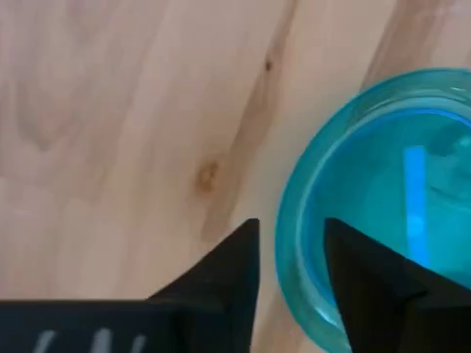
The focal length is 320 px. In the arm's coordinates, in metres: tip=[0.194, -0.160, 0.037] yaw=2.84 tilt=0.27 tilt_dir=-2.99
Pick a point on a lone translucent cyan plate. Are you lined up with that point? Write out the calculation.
Lone translucent cyan plate: pixel (415, 196)
Going straight down, the gripper lands at: (252, 191)
Gap right in the image ≈ 0.085 m
Gap up in the image ≈ -0.004 m
Image right, in the arm's axes = (cos(yaw), sin(yaw)) = (cos(2.84), sin(2.84)) = (-0.955, 0.297)
Image up, in the arm's axes = (-sin(yaw), cos(yaw)) = (-0.297, -0.955)
Move = gap right × image right + gap up × image up = 0.085 × (-0.955, 0.297) + (-0.004) × (-0.297, -0.955) = (-0.080, 0.029) m
Goal = tip + move = (0.194, -0.160) + (-0.080, 0.029) = (0.114, -0.131) m
Distance to move = √((-0.080)² + 0.029²) = 0.085 m
Lined up (within 0.02 m)? 0.085 ≥ 0.02, so no
